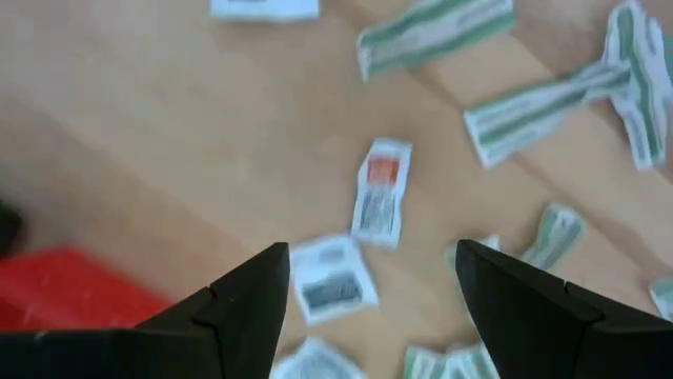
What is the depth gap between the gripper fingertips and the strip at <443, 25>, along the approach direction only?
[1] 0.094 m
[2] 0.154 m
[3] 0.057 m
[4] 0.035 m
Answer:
[1]
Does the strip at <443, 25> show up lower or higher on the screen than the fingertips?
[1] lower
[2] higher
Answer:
[2]
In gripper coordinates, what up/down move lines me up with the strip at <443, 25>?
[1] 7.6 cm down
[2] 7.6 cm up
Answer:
[2]
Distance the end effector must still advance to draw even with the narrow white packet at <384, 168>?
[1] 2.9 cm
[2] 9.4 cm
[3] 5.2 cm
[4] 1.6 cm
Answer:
[2]
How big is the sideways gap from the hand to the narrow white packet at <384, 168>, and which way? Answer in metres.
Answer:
0.016 m right
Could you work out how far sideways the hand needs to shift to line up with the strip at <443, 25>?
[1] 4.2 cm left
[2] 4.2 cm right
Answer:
[2]
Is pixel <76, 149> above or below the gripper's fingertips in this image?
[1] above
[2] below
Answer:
[1]
